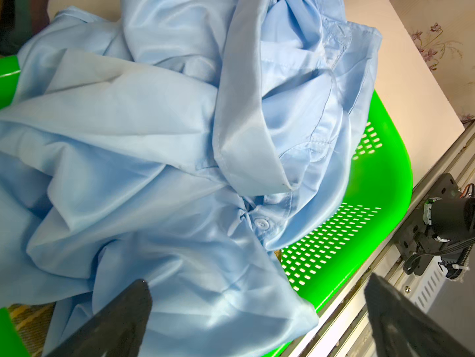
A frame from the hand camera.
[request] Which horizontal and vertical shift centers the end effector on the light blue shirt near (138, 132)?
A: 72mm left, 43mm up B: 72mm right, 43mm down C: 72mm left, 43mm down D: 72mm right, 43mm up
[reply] A
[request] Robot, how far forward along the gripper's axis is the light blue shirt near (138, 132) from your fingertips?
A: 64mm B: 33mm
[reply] A
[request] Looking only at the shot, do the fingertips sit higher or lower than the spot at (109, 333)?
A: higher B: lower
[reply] A
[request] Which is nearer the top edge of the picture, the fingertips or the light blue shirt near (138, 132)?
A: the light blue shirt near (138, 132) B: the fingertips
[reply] A
